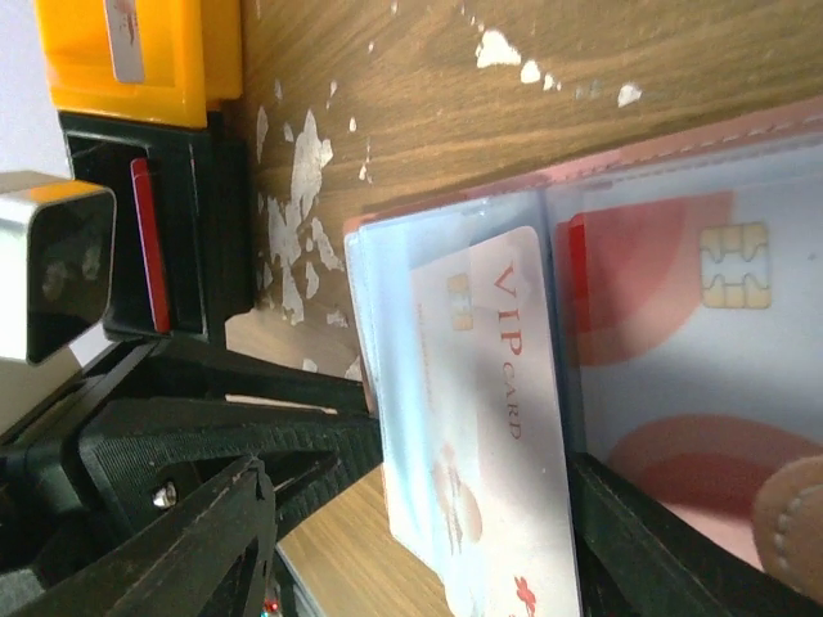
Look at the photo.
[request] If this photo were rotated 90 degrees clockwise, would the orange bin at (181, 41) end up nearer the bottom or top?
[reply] Top
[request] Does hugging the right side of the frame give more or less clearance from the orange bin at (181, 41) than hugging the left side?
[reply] More
